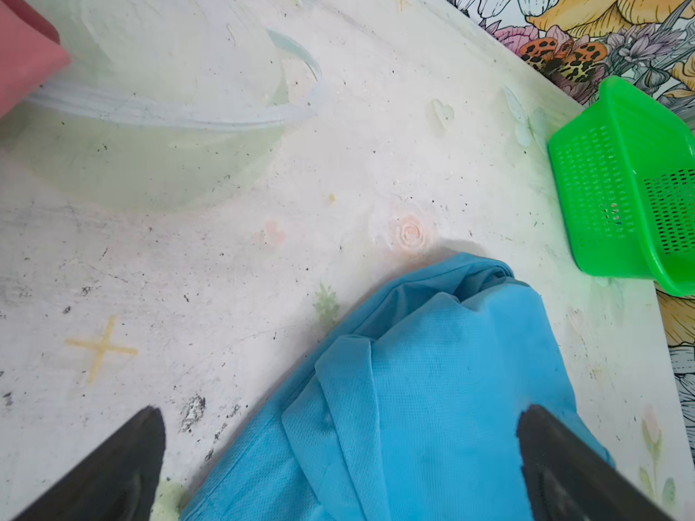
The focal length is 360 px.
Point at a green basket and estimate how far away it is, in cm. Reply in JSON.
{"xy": [606, 190], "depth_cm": 44.4}
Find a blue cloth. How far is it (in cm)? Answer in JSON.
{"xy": [372, 462], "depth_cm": 20.7}
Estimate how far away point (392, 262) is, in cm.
31.7
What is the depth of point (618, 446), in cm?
44.1
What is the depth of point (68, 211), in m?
0.199
